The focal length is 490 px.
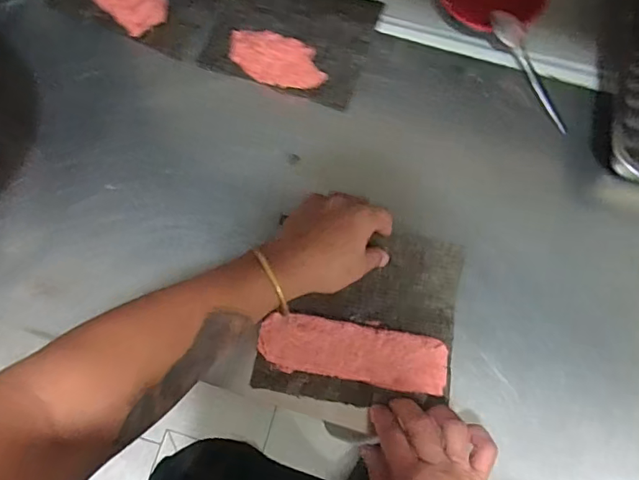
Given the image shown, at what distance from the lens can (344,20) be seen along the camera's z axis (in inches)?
25.13

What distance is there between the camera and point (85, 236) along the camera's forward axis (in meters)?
0.545

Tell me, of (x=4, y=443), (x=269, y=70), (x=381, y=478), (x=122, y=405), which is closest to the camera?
(x=4, y=443)

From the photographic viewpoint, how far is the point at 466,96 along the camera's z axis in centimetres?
63.7

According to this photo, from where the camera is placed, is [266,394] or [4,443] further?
[266,394]

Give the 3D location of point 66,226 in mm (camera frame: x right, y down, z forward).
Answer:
(-292, -15, 551)

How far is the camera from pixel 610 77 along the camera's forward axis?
63.9 cm

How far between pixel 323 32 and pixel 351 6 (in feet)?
0.188

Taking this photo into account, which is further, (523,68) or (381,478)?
(523,68)

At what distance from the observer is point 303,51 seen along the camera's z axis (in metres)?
0.602

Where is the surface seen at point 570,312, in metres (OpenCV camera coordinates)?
(0.640, 0.185, 1.285)

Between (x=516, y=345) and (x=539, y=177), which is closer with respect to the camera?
(x=539, y=177)

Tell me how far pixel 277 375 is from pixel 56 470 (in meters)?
0.263

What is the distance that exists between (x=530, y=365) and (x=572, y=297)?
0.674ft

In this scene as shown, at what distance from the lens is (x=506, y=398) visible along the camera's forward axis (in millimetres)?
1315

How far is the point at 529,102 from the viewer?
24.73 inches

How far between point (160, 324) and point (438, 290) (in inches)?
12.10

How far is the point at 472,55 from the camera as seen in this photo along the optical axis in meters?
0.625

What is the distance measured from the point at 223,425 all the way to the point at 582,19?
111.3 centimetres

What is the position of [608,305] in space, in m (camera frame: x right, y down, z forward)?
(0.711, 0.162, 1.244)

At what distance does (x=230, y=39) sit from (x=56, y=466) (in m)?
0.511

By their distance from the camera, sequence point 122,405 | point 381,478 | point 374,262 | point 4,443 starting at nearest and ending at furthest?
point 4,443 → point 122,405 → point 381,478 → point 374,262

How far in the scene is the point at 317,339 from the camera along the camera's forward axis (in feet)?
1.666
